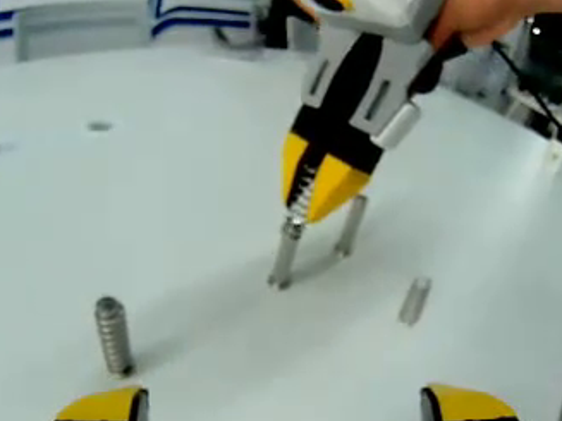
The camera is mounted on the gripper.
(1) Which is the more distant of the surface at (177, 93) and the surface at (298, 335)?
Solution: the surface at (177, 93)
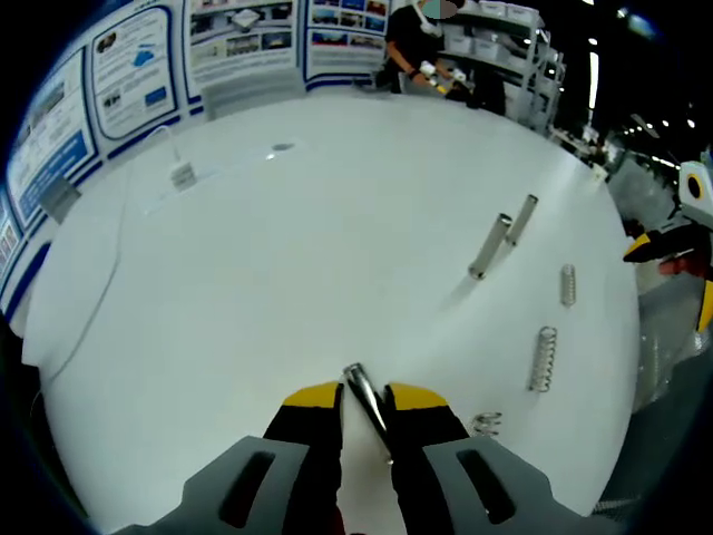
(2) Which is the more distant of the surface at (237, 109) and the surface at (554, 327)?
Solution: the surface at (237, 109)
